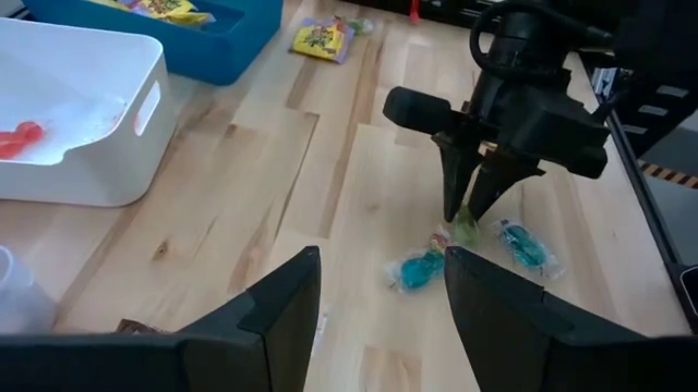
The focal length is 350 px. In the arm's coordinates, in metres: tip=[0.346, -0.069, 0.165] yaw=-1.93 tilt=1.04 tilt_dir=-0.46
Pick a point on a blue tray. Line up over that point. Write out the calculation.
Blue tray: pixel (212, 52)
Spot straight below the gripper: (327, 381)
Error right in the image ≈ -0.142 m
Error up in the image ≈ 0.298 m
Image right, in the arm's axes = (cos(yaw), sin(yaw)) = (cos(-1.93), sin(-1.93)) = (-0.352, -0.936)
Image up, in the arm's axes = (-sin(yaw), cos(yaw)) = (0.936, -0.352)
Move = error right * image right + error up * image up = -0.142 * (-0.352, -0.936) + 0.298 * (0.936, -0.352) = (0.329, 0.028) m
New position = tip + move = (0.346, -0.069) + (0.329, 0.028) = (0.675, -0.041) m
Length of the move = sqrt(0.329^2 + 0.028^2) = 0.330 m
Lined up already (within 0.02 m)? 0.330 >= 0.02, so no
